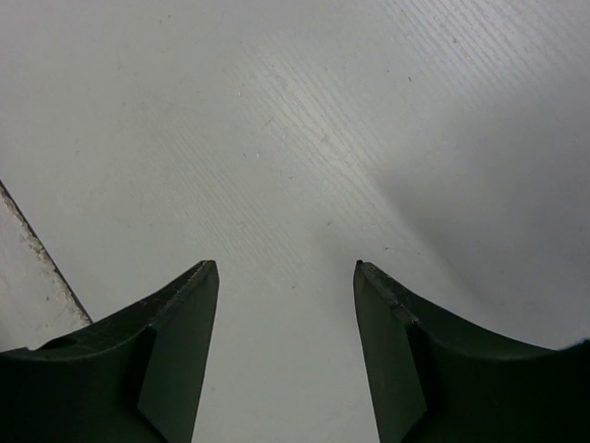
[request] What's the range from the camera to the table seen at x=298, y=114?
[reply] approximately 23.2 cm
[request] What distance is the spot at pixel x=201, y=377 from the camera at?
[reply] approximately 12.6 cm
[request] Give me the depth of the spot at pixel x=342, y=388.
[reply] approximately 26.8 cm
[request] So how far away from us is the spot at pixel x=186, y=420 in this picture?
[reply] approximately 11.0 cm
